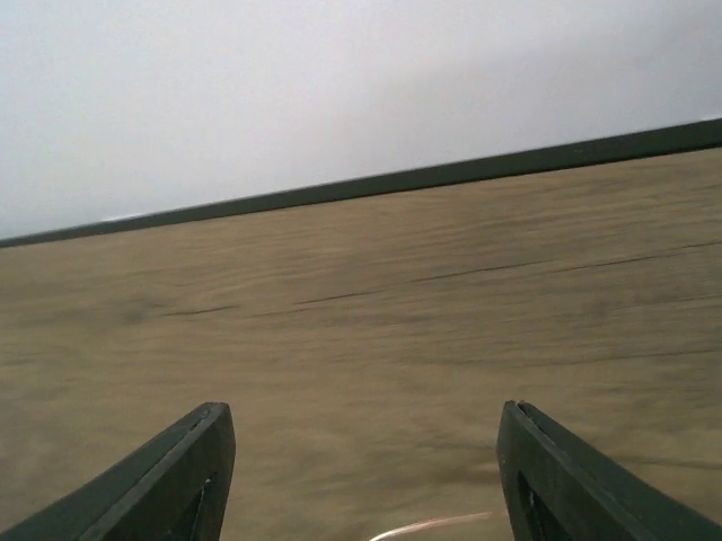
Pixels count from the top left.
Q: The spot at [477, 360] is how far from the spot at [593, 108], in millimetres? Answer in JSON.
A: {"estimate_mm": 168}
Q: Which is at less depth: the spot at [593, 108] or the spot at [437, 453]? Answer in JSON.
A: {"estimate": "spot at [437, 453]"}
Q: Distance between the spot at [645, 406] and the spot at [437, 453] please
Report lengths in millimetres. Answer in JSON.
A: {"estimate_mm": 98}
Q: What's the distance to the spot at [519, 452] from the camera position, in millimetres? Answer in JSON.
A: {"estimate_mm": 88}
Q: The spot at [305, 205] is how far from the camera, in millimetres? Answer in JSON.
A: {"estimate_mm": 351}
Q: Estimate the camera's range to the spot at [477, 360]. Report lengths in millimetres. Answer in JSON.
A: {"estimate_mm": 236}
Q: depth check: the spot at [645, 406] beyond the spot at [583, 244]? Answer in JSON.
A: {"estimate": false}
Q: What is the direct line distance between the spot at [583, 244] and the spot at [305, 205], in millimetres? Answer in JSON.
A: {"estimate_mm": 203}
